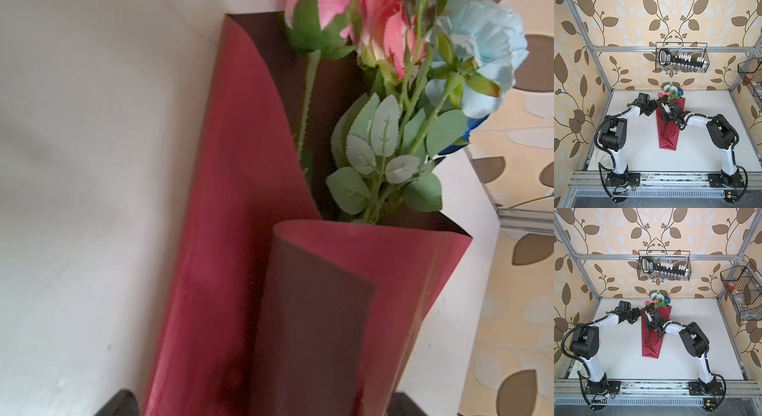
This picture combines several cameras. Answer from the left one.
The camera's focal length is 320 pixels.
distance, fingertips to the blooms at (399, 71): 22.4 centimeters.
